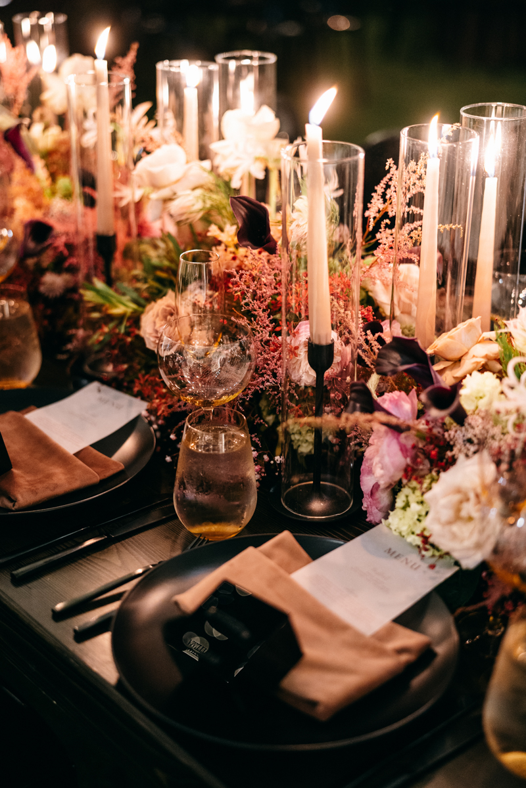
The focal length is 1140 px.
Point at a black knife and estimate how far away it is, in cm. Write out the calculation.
Position in the image: (99, 540)
Edges: (11, 578), (172, 508)
Span in pixels = sqrt((172 - 11)^2 + (578 - 508)^2) = 176 px
Actual span: about 15.9 cm
Distance = focal length * actual span / span in pixels = 1140 * 15.9 / 176 = 103.0 cm
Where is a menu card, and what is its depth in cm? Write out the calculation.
Position in the image: (372, 578)
Edges: (300, 584), (457, 567)
Span in pixels = sqrt((457 - 300)^2 + (584 - 567)^2) = 158 px
Actual span: about 12.5 cm
Distance = focal length * actual span / span in pixels = 1140 * 12.5 / 158 = 90.2 cm
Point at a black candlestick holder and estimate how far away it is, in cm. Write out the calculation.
Position in the image: (321, 484)
Edges: (317, 519), (320, 345)
Span in pixels = sqrt((320 - 317)^2 + (519 - 345)^2) = 174 px
Actual span: about 16.2 cm
Distance = focal length * actual span / span in pixels = 1140 * 16.2 / 174 = 106.1 cm
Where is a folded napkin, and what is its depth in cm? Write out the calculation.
Position in the image: (315, 630)
Edges: (228, 562), (379, 685)
Span in pixels = sqrt((379 - 228)^2 + (685 - 562)^2) = 195 px
Actual span: about 14.3 cm
Distance = focal length * actual span / span in pixels = 1140 * 14.3 / 195 = 83.6 cm
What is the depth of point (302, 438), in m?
1.07
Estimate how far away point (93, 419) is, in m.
1.21
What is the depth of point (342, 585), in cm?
89.5
